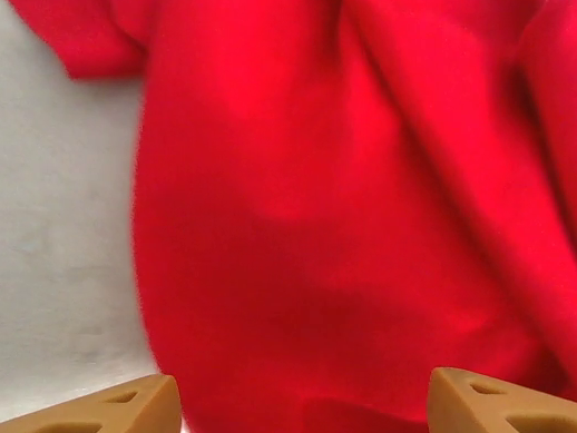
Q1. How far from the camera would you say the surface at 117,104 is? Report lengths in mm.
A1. 127 mm.

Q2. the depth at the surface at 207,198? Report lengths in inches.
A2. 4.2 in.

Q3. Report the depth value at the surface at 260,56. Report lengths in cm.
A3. 10.3 cm.

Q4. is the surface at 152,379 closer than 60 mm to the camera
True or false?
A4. False.

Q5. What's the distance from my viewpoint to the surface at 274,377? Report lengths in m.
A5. 0.116 m.

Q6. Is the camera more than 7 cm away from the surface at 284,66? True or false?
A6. True.

